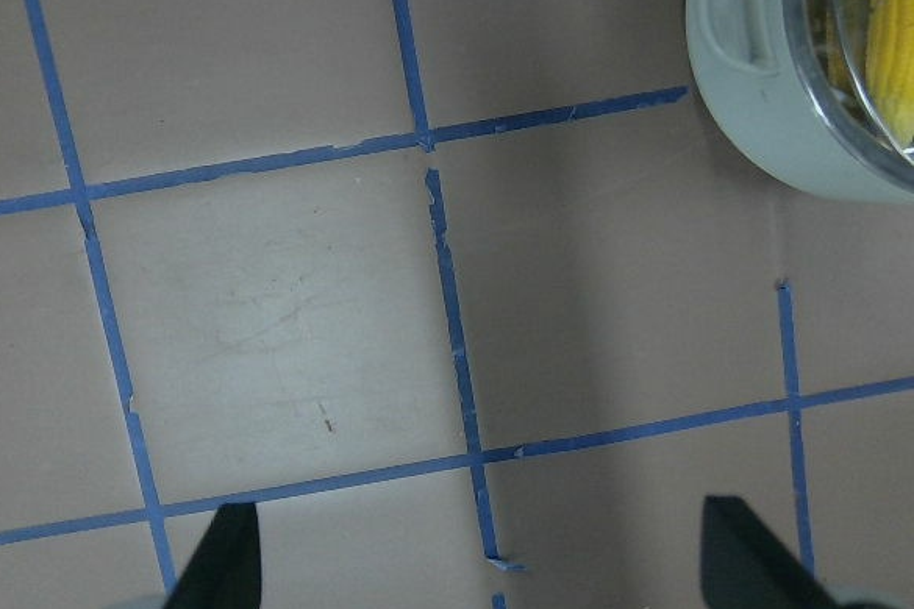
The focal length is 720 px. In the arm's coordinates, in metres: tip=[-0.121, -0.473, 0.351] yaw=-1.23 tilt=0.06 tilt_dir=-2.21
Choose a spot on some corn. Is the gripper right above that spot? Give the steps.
Corn: pixel (891, 3)
Spot straight below the gripper: (420, 262)
Error right in the picture ≈ 0.240 m
Error up in the picture ≈ 0.151 m
Picture right, in the arm's axes = (cos(yaw), sin(yaw)) = (cos(-1.23), sin(-1.23)) = (0.334, -0.942)
Picture up, in the arm's axes = (-sin(yaw), cos(yaw)) = (0.942, 0.334)
Move = error right × picture right + error up × picture up = 0.240 × (0.334, -0.942) + 0.151 × (0.942, 0.334) = (0.222, -0.176) m
Goal = tip + move = (-0.121, -0.473) + (0.222, -0.176) = (0.101, -0.649) m
Length of the move = √(0.222² + (-0.176)²) = 0.283 m
Lined up (within 0.02 m)? 0.283 ≥ 0.02, so no
